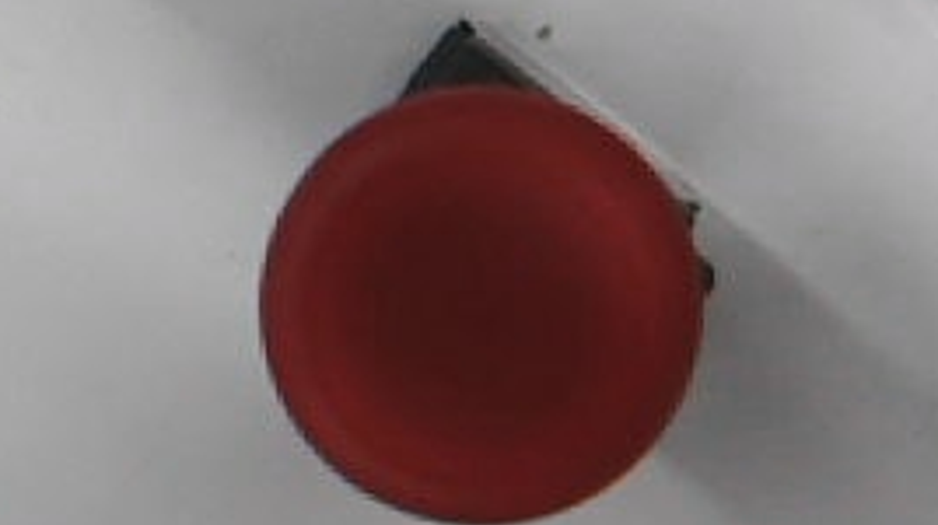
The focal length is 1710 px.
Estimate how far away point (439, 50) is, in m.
0.21
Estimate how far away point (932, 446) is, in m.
0.22
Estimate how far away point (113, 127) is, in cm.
22.0
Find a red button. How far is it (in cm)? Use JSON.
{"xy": [481, 306], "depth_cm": 14.6}
